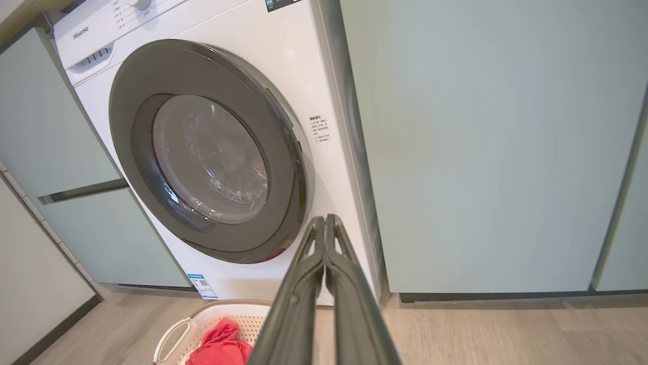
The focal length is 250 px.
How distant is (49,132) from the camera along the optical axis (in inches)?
25.02

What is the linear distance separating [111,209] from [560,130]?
109.1 centimetres

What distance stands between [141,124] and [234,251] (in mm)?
356

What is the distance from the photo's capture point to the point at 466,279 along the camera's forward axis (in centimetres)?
54.4

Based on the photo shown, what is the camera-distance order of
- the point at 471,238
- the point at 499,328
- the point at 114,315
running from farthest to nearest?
the point at 114,315 → the point at 499,328 → the point at 471,238

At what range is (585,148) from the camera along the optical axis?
0.37m

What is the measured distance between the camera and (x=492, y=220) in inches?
18.31

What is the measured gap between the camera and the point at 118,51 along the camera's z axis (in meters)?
0.48

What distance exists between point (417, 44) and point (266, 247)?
1.604 ft

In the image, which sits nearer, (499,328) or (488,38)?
(488,38)

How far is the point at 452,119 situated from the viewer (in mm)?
397

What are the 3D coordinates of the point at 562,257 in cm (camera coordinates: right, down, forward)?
(47.8, 14.7, 47.0)

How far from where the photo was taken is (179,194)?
62.9cm

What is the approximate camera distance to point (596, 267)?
1.522 feet

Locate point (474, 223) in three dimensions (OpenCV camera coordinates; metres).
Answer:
(0.296, 0.078, 0.475)

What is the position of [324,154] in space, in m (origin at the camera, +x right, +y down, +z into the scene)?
(0.004, -0.053, 0.470)

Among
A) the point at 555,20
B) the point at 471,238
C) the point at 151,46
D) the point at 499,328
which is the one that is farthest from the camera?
the point at 499,328

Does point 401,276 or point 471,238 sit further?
point 401,276

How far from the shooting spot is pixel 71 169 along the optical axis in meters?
0.69

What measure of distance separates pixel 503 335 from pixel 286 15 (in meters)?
0.78

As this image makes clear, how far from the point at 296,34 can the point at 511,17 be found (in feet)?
1.00

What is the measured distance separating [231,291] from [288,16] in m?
0.75
